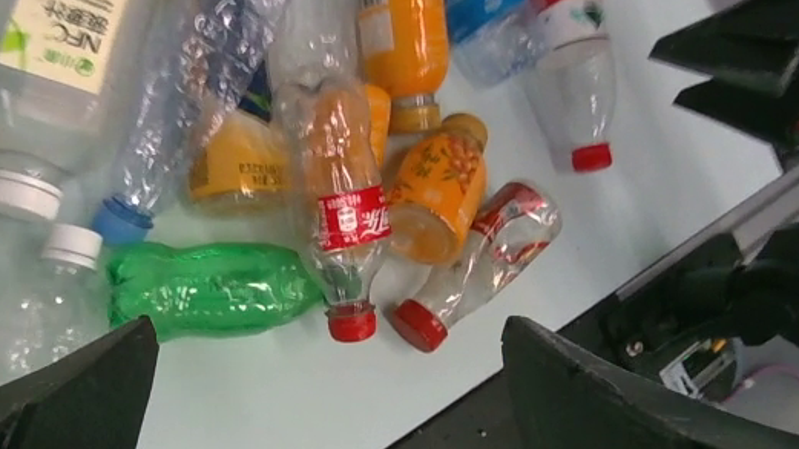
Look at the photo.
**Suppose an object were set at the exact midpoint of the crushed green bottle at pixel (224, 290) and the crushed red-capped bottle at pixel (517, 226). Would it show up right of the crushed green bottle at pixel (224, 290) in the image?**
yes

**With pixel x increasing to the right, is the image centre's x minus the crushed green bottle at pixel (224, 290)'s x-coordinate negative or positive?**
positive

